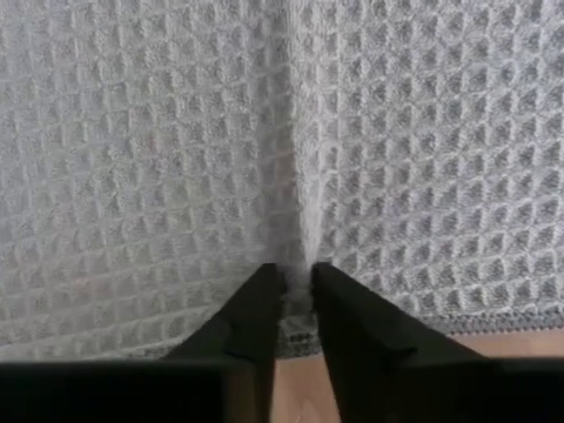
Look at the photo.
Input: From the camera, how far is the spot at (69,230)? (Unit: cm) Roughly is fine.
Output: 11 cm.
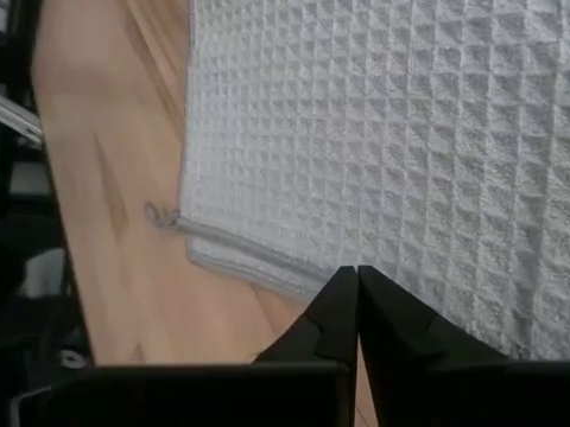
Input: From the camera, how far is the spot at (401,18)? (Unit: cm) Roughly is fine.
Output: 10 cm.
